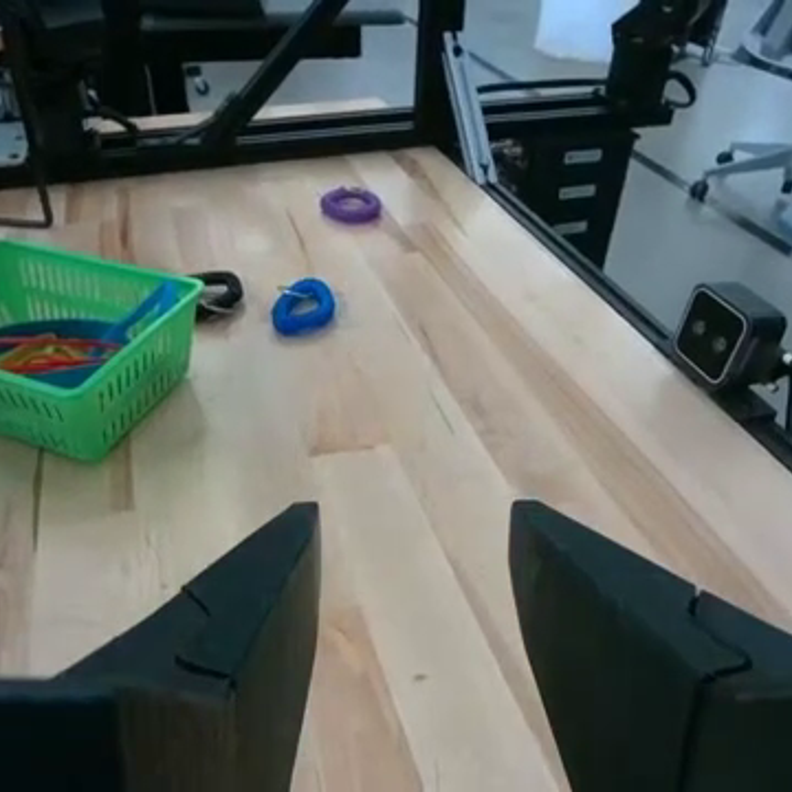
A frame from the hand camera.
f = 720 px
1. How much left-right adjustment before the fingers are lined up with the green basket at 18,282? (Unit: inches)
8.6 inches left
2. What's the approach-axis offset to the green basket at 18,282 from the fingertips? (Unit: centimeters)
34.2 centimeters
